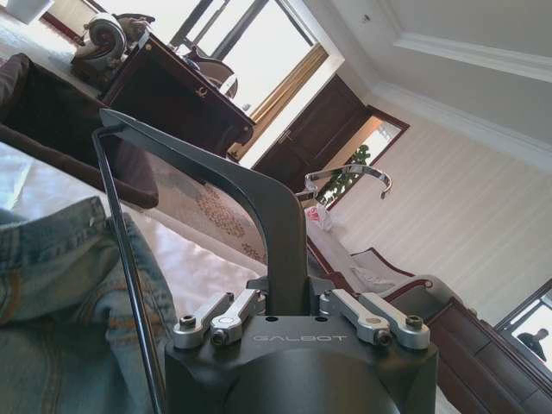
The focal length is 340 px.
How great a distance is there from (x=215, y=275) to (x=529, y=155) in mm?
3669

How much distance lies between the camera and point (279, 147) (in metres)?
4.87

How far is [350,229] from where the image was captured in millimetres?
4229

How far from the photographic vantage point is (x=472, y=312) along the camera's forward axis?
2.58 m

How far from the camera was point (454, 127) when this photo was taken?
3.90 metres

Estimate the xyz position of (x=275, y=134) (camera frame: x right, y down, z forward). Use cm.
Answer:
(4.4, -106.1, 486.9)

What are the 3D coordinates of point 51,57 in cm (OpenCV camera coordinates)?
(-208.0, -142.4, 314.4)

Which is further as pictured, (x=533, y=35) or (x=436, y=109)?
(x=436, y=109)

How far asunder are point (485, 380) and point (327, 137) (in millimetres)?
3571

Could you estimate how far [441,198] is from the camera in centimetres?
361.9

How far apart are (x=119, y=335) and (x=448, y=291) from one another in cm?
287.3

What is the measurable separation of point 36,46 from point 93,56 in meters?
0.53

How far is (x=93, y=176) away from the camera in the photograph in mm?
607

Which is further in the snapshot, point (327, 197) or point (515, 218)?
point (327, 197)

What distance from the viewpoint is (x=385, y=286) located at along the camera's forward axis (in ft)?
9.49

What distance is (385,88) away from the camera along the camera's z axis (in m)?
4.89

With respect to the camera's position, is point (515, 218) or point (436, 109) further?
point (436, 109)
